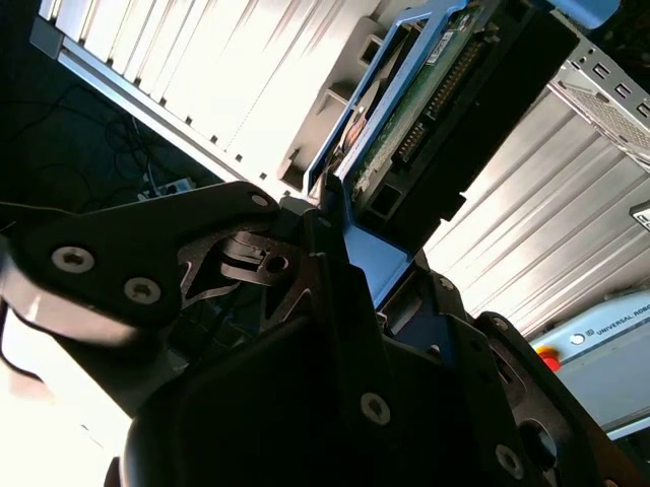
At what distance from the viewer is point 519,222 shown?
1.689 feet

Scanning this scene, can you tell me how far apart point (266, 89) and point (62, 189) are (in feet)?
4.62

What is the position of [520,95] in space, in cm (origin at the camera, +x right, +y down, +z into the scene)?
(5.9, -4.3, 11.9)

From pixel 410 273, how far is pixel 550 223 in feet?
1.49

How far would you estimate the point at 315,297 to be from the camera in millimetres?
92

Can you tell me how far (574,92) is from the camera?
14.08 inches

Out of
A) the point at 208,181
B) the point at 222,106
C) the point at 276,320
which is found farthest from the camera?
the point at 208,181

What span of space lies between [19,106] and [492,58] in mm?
1785

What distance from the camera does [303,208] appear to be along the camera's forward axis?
13.0 centimetres

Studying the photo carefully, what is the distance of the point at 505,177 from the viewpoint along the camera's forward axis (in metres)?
0.49

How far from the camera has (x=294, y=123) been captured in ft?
1.64

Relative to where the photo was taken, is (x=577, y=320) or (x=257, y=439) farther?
(x=577, y=320)

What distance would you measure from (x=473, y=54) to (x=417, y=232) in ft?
0.19

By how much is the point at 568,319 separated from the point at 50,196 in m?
1.75

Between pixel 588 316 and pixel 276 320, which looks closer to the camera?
pixel 276 320

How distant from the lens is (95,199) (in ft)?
5.04

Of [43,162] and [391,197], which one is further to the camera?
[43,162]

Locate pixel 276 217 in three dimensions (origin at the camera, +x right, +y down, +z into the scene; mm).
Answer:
(-14, -7, 117)

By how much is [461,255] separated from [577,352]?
212mm

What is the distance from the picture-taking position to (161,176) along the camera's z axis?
1466mm

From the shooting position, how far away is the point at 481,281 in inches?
22.16

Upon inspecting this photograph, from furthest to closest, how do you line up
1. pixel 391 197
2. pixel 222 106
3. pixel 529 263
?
1. pixel 529 263
2. pixel 222 106
3. pixel 391 197

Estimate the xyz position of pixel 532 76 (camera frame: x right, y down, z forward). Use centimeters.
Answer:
(6.1, -4.8, 11.7)
